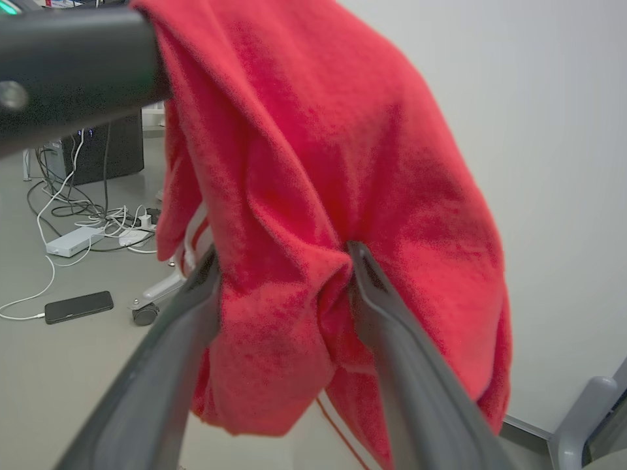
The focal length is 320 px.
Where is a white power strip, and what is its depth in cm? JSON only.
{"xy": [74, 242], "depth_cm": 113.9}
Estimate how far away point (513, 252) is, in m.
0.54
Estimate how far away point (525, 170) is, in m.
0.50
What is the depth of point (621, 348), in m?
0.50
